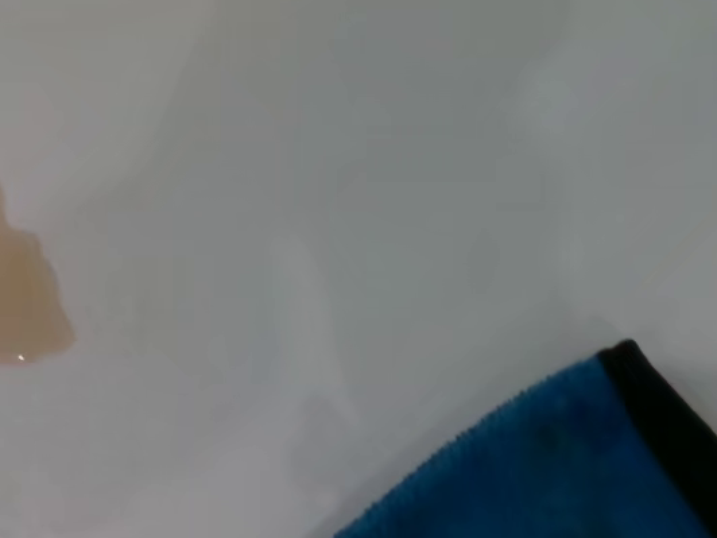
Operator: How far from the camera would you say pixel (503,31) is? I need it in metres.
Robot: Roughly 0.253 metres
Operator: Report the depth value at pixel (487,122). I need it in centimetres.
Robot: Roughly 24.8 centimetres
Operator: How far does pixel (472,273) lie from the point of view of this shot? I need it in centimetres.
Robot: Roughly 24.1 centimetres
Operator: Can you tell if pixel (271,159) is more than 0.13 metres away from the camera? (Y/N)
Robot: Y
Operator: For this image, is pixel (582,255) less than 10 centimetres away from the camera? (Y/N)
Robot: N
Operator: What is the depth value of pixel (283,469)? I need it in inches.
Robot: Roughly 9.2 inches
